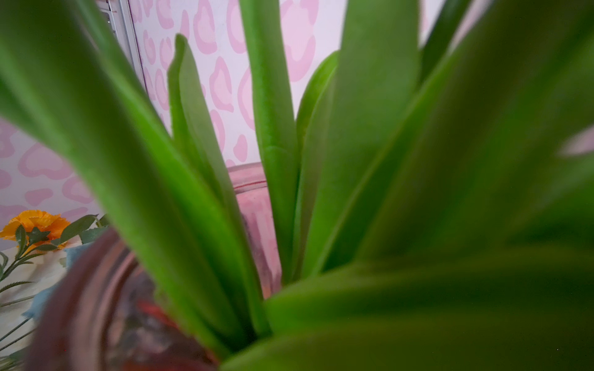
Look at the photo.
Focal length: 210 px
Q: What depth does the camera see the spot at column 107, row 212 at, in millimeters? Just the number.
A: 50
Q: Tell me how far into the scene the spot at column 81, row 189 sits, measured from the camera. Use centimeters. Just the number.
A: 47
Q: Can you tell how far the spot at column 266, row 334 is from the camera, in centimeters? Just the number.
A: 6
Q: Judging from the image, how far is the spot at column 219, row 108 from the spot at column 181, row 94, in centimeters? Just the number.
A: 25
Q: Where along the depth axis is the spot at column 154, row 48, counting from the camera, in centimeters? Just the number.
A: 39
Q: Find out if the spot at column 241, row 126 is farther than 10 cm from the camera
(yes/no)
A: yes
